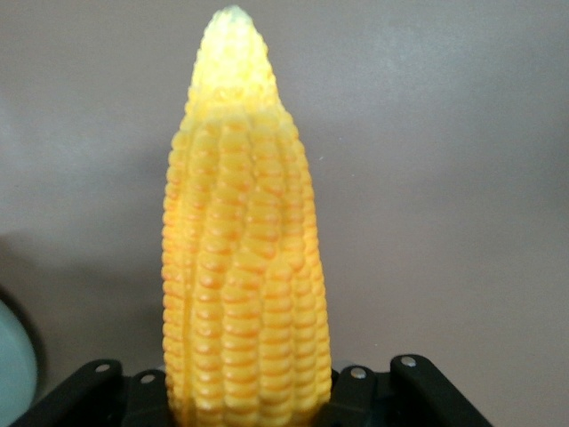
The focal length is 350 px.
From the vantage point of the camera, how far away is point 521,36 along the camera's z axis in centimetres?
28.5

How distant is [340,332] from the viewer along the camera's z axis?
0.38m

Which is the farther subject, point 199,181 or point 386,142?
point 386,142

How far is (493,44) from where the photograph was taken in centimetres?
28.8

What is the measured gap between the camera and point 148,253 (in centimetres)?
36.7

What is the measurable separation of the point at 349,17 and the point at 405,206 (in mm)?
177

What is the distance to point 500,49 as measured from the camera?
289 mm

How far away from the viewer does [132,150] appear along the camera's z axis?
1.102 feet

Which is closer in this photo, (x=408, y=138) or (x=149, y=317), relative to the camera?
(x=408, y=138)

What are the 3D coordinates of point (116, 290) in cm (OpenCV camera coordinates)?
(-19.1, 8.5, 38.3)

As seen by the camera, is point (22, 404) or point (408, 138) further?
point (22, 404)

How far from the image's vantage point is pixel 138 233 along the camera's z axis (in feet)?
1.19

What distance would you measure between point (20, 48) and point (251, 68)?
33.8 centimetres

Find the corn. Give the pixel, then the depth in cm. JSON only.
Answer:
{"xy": [238, 266], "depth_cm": 8.8}

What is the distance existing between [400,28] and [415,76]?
41 mm

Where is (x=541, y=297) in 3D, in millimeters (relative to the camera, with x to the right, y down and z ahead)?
(263, 85, 352)

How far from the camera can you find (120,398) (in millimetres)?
107
